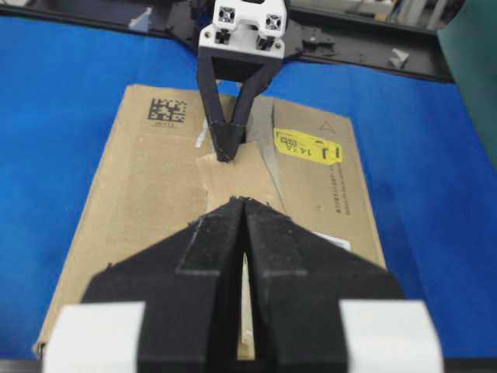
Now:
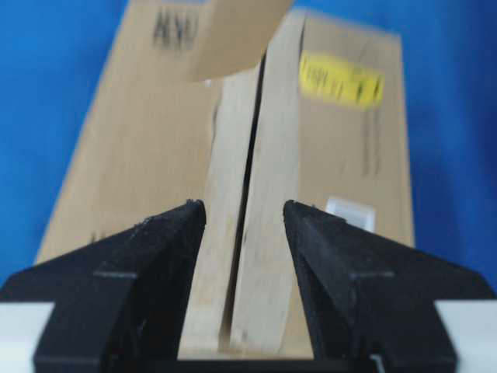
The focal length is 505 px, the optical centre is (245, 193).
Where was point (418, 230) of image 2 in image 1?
hidden
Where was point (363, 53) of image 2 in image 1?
[324, 125]
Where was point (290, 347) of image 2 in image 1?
hidden
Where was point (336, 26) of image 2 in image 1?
[300, 107]
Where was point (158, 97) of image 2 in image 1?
[156, 159]
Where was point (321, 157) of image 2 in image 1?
[298, 200]
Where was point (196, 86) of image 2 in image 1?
[188, 150]
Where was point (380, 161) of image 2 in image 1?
[348, 203]
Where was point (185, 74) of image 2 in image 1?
[178, 142]
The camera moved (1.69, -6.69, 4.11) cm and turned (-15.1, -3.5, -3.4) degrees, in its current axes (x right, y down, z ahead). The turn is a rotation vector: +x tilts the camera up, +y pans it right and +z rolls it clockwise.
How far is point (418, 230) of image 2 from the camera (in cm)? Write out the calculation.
Match in image 1: hidden, so can't triangulate
Depth ≈ 43.6 cm
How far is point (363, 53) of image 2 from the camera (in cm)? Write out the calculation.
Match in image 1: (324, 125)
Lens distortion: small
Without the rotation = (324, 125) rotated by (15.1, 3.5, 3.4) degrees = (372, -14)
Shift in y = -14 − 53 = -67 px
Pixels from centre = -14 − 193 = -207 px
Depth = (focal length × move down − pixels from centre × move ahead) ÷ shift = (505 × (-6.69) − (-207) × 4.11) ÷ (-67) = (-3378.45 − (-850.77)) ÷ (-67) = -2527.68 ÷ (-67) = 37.7 cm
